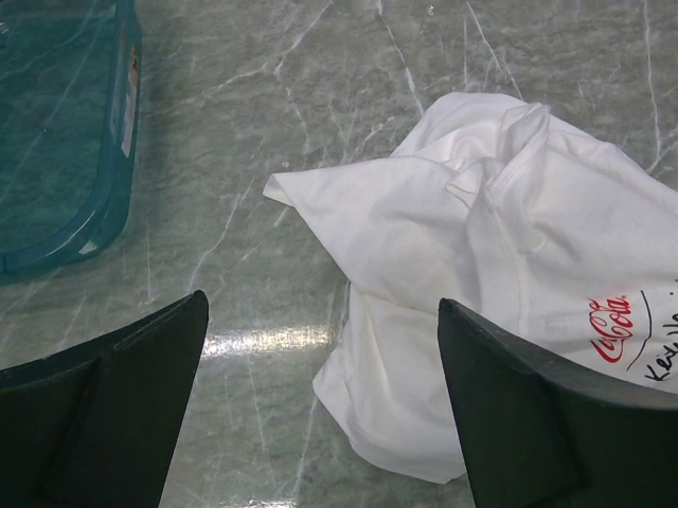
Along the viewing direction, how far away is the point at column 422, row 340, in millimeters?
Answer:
about 336 mm
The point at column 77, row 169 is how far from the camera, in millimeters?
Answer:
about 417 mm
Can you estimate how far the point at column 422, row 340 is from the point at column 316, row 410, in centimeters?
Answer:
about 10.6 cm
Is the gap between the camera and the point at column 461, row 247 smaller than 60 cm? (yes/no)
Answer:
yes
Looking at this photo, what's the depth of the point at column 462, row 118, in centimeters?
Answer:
about 39.7 cm
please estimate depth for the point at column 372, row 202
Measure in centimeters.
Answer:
about 36.6 cm
